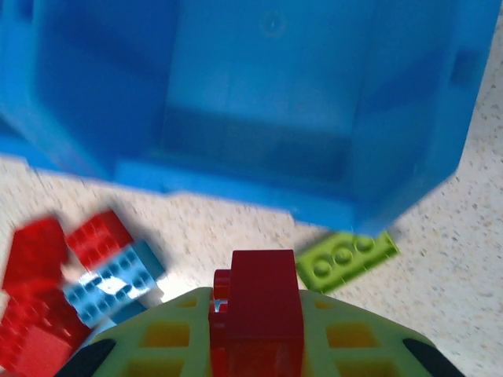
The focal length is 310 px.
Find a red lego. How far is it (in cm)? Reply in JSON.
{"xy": [102, 236], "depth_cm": 21.0}
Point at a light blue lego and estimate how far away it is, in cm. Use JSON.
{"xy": [128, 275], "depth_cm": 21.0}
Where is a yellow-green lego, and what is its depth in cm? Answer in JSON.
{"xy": [344, 255], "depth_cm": 20.3}
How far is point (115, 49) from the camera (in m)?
0.142
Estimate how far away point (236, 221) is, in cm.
21.7
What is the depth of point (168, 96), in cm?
20.8
